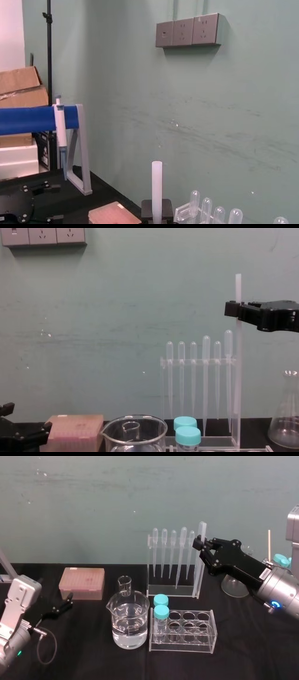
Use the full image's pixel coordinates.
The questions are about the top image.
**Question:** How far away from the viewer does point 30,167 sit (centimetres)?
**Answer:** 168 cm.

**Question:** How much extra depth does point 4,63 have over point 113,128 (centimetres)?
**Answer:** 110 cm.

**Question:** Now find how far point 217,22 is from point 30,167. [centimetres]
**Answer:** 162 cm.

